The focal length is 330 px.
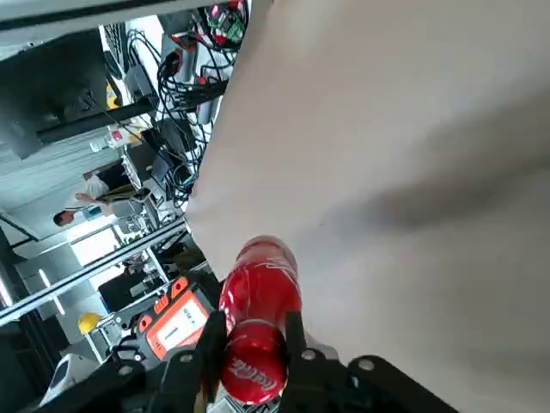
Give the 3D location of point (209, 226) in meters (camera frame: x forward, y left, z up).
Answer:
(1.142, 0.229, -0.064)

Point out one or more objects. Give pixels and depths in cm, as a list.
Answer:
- scanner [176, 322]: 35.7 cm
- bottle [257, 301]: 17.2 cm

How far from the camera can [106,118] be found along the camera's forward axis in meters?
1.02

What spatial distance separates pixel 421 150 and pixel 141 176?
3.454 ft

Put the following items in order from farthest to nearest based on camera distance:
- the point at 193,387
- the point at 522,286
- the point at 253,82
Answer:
the point at 253,82, the point at 522,286, the point at 193,387

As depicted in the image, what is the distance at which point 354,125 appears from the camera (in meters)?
0.39

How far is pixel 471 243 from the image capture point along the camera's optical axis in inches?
13.09

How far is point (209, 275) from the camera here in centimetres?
37.1

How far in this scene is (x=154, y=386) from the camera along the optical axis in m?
0.10

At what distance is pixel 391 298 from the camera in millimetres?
483

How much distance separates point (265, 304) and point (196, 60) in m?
0.63

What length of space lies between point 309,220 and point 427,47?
0.34 meters

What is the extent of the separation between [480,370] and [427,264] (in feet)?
0.48

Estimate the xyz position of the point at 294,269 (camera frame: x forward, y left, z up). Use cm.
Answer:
(21.8, -1.2, -4.0)

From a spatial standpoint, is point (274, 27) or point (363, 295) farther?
point (363, 295)

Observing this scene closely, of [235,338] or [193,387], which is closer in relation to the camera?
[193,387]

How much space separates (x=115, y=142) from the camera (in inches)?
51.64

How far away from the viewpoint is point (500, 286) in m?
0.33
